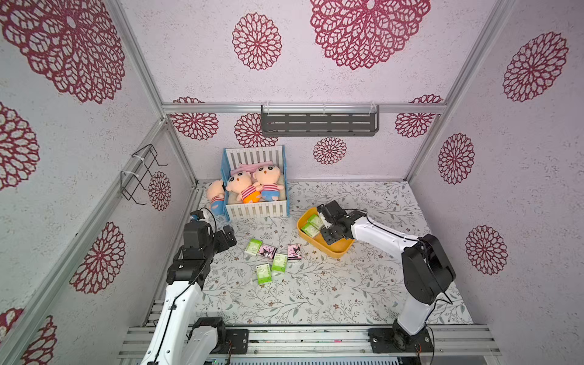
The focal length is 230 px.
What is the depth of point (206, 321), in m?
0.67
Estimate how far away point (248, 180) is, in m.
1.05
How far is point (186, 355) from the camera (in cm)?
52.9
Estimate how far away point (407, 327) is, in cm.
63.5
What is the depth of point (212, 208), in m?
1.05
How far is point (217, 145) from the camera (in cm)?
111.3
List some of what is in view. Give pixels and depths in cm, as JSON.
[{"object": "plush doll blue shorts", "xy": [267, 177], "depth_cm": 104.9}, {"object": "blue white toy crib", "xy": [254, 178], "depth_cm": 107.0}, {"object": "pink pillow in crib", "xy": [250, 167], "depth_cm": 115.2}, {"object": "plush doll outside crib", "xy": [215, 189], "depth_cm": 108.6}, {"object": "plush doll orange shorts", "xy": [241, 184], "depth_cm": 103.7}, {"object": "aluminium base rail", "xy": [266, 342], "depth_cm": 76.8}]
